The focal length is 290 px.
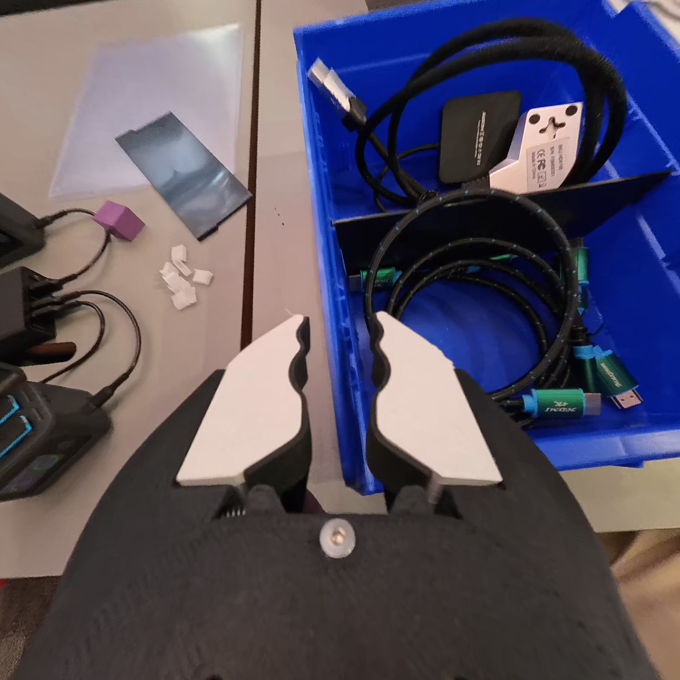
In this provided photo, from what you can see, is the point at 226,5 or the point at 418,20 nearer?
the point at 418,20

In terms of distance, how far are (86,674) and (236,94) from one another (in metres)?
0.477

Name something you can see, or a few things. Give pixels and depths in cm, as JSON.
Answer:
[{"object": "silver switch box", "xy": [544, 147], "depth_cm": 21.1}, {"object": "blue plastic bin", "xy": [622, 447], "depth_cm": 14.1}, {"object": "flat black box", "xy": [474, 136], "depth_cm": 23.8}]

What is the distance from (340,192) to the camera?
0.899ft

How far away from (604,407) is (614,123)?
0.168m

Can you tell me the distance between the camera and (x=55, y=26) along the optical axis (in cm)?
43.6

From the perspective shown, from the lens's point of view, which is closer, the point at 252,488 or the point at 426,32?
the point at 252,488

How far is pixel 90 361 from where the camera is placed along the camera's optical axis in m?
0.253

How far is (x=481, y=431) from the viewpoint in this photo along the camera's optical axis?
7.2 centimetres

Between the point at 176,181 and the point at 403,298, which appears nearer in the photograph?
the point at 403,298

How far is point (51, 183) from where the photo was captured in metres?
0.328

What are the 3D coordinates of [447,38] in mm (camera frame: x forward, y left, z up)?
(204, -77, 215)

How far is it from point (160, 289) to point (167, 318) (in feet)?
0.109

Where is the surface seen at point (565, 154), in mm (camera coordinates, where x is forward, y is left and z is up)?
(207, -163, 134)

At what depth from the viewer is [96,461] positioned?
0.224 metres

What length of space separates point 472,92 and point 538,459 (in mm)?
292

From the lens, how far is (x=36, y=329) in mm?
249

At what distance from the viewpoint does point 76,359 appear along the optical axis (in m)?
0.255
